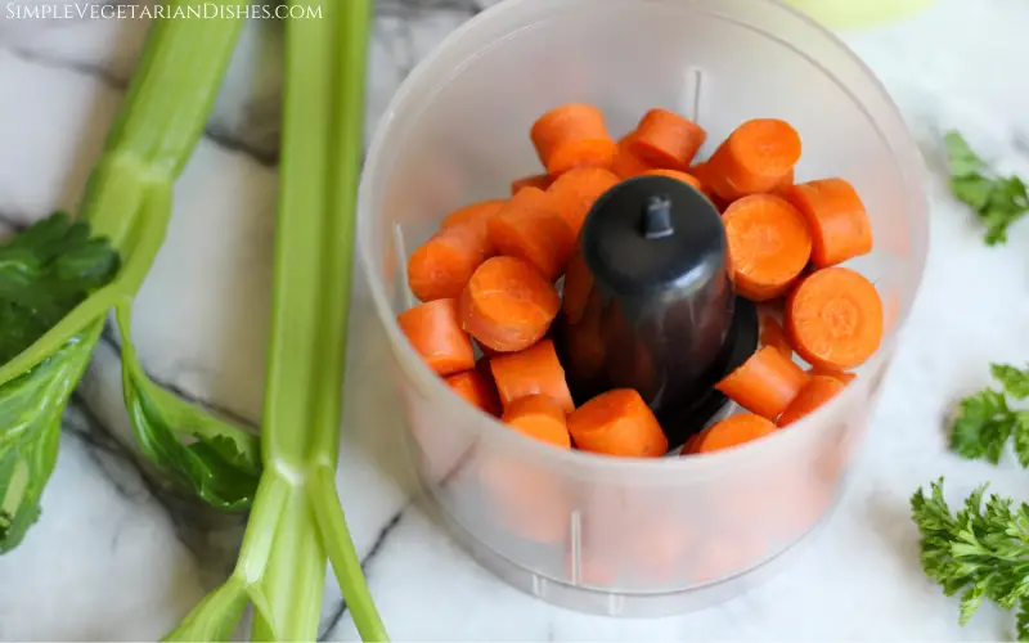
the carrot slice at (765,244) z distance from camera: 38.5cm
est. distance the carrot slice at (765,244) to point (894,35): 9.4cm
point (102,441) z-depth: 40.2cm
